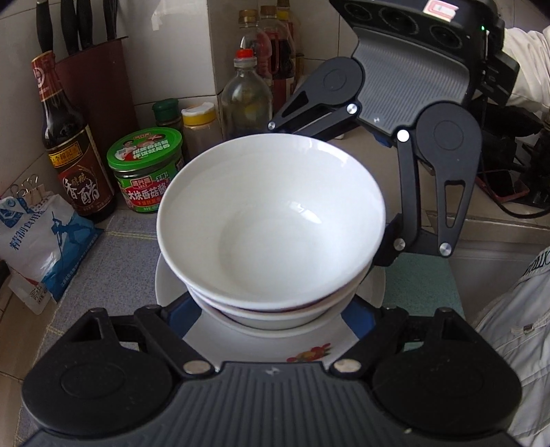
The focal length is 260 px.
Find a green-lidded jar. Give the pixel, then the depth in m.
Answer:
(146, 169), 0.267 m

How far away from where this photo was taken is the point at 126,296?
22.2cm

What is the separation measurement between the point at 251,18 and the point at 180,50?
12.3 cm

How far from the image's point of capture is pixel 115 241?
274 mm

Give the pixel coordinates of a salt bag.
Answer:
(38, 237)

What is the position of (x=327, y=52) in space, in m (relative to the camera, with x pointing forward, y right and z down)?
(0.591, 0.159, -0.508)

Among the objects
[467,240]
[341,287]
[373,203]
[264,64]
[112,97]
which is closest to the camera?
[341,287]

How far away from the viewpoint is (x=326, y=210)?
0.15 meters

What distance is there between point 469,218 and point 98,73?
1.880ft

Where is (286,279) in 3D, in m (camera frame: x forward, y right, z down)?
(0.135, 0.008, 0.026)

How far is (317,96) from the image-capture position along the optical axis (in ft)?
0.53

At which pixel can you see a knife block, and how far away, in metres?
(96, 79), 0.239 metres

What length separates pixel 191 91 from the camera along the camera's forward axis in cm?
33.6

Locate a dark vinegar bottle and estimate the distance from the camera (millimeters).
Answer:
(74, 162), 234 millimeters

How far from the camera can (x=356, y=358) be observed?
0.06 meters

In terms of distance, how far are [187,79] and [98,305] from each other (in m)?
0.33

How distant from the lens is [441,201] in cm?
11.4

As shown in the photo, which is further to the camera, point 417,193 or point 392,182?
point 392,182

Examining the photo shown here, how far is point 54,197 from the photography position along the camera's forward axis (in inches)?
9.33

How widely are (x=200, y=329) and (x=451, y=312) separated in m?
0.17

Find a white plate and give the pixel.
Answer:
(275, 347)

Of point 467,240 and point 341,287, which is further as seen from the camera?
point 467,240
